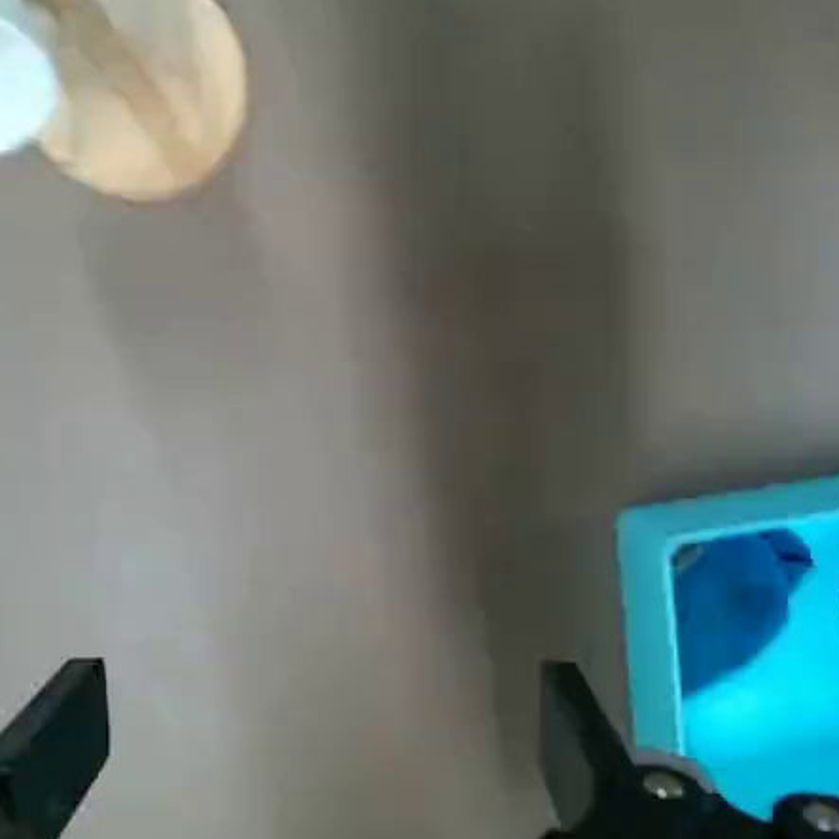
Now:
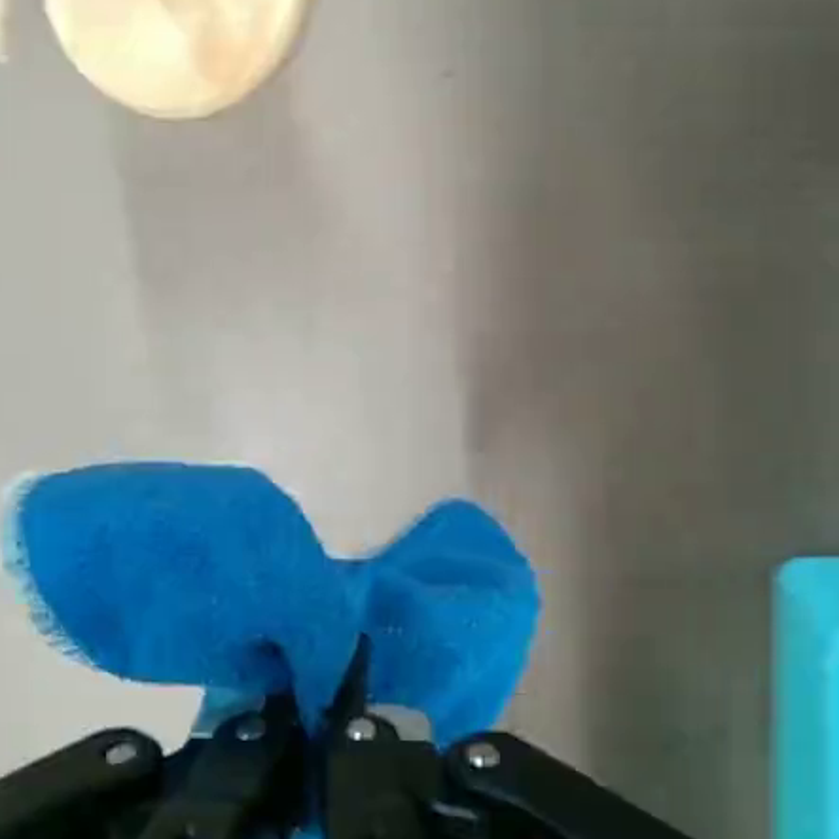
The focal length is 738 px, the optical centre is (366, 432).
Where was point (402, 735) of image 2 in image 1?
on the gripper
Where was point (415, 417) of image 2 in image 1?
[351, 428]
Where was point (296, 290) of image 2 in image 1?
[250, 334]
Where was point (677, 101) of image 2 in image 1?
[523, 191]
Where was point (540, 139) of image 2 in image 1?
[432, 217]
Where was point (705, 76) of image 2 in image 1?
[540, 175]
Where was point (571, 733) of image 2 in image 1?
[486, 668]
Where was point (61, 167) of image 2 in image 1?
[39, 238]
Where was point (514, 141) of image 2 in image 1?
[413, 218]
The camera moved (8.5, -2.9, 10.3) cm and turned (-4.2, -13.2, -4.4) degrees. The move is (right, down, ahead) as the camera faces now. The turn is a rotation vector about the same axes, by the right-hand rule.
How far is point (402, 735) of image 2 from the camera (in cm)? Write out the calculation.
Match in image 1: it moves with the camera, so can't triangulate
Estimated depth ~ 10.9 cm
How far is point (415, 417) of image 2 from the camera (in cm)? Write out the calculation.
Match in image 1: (351, 428)
Lens distortion: small
Without the rotation = (351, 428) rotated by (4.2, 13.2, 4.4) degrees = (526, 378)
Disparity in x = 526 - 415 = 111 px
Pixels from centre = 526 - 366 = 160 px
Depth = (focal length * move right - pixels from centre * move ahead) / disparity = (738 * 8.5 - 160 * 10.3) / 111 = (6273 - 1648) / 111 = 4625 / 111 = 41.7 cm
